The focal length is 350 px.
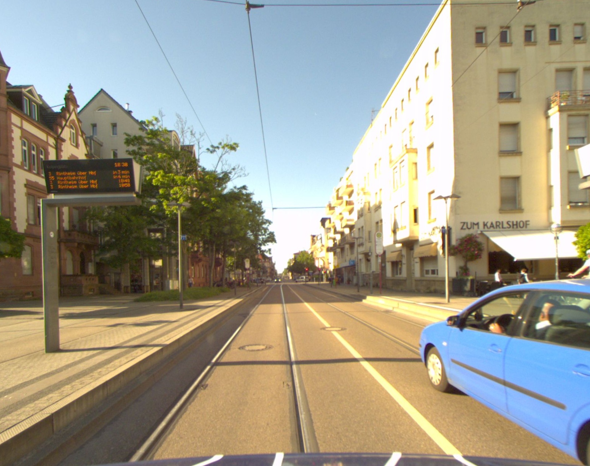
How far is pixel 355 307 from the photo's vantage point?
58.1 feet

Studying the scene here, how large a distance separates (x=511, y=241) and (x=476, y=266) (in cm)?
231

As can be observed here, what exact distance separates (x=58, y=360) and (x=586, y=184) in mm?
9504

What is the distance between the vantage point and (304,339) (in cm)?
876

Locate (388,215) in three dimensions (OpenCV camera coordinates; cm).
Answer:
(914, -153, 3554)

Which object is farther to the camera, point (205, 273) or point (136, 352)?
point (205, 273)

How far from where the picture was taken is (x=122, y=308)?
17879 mm

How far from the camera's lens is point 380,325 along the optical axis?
11.1 metres

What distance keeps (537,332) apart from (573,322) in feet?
1.08

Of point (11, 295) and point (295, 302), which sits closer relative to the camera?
point (295, 302)

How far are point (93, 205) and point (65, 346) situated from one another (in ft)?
11.8

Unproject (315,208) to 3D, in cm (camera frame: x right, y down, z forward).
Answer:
(109, -127, 2012)

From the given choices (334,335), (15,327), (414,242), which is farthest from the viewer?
(414,242)

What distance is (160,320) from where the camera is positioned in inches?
444

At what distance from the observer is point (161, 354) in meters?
5.98

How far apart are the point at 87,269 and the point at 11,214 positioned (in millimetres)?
9822

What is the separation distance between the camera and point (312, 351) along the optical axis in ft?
24.5

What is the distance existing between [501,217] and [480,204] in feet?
5.02

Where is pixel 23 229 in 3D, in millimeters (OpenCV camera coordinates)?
(-19488, -204, 24109)

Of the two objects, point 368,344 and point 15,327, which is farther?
point 15,327

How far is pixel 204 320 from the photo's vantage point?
10770mm

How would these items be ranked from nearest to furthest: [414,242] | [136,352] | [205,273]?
[136,352]
[414,242]
[205,273]

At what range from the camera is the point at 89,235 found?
30.7 meters
